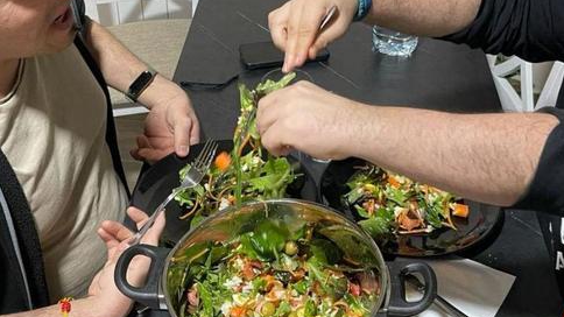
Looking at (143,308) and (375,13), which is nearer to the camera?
(143,308)

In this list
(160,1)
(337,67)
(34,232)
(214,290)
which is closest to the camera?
(214,290)

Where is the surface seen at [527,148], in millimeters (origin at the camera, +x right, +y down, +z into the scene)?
(286, -12, 811)

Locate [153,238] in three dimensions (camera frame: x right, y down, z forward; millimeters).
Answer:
(-203, 125, 1128)

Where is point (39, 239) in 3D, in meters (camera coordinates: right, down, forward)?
(-0.43, 0.14, 1.26)

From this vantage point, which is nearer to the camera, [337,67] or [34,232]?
[34,232]

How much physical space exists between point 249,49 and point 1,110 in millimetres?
575

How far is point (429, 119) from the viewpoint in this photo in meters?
0.86

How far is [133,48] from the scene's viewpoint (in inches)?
90.2

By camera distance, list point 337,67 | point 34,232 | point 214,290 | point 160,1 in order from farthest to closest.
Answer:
1. point 160,1
2. point 337,67
3. point 34,232
4. point 214,290

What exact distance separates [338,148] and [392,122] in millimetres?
75

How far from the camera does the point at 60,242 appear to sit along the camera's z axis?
1.38 m

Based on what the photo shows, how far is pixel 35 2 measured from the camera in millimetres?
1104

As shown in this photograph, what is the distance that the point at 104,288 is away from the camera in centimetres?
106

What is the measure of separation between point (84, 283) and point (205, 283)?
0.55 m

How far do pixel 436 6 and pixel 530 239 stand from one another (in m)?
0.48

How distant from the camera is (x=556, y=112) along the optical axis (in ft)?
2.84

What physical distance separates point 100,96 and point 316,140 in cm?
74

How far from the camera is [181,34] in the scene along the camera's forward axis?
2366 mm

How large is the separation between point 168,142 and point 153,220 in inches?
11.9

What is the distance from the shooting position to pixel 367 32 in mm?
1690

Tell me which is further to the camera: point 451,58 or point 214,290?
point 451,58

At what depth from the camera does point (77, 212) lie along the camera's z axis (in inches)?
55.1
